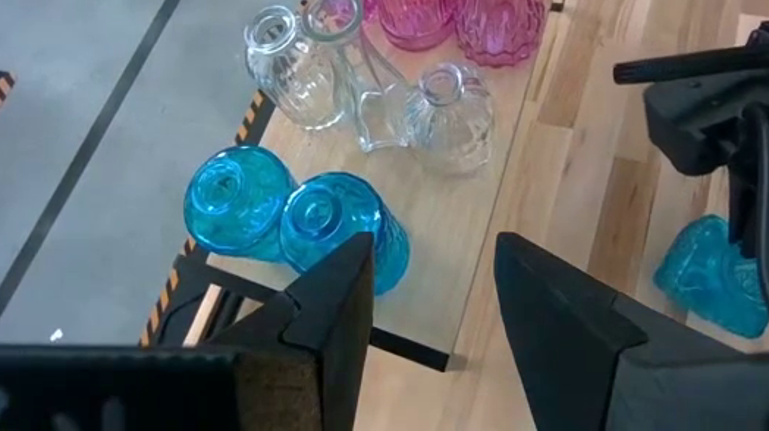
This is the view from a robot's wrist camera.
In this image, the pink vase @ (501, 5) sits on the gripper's right.
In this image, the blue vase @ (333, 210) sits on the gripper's left.
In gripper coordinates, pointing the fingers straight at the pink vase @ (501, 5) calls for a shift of 0.063 m right and 0.052 m up.
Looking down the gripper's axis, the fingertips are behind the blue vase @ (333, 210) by 0.129 m.
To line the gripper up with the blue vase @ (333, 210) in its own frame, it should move 0.044 m left and 0.048 m down.
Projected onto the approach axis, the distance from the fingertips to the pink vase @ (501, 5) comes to 0.262 m.
